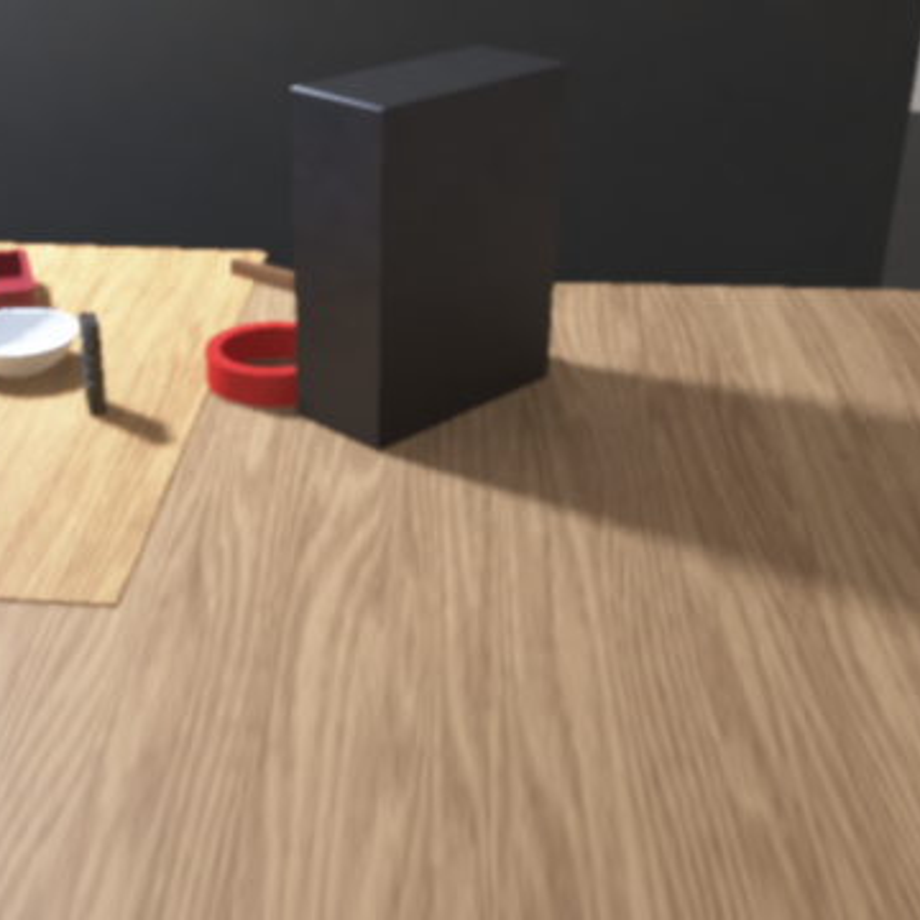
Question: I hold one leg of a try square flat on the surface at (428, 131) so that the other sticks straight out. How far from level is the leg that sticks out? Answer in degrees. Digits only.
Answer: 0

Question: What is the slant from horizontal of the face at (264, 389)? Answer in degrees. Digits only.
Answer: 90

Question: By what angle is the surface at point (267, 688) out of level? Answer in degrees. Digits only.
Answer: 0

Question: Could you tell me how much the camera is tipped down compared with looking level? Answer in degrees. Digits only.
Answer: 27

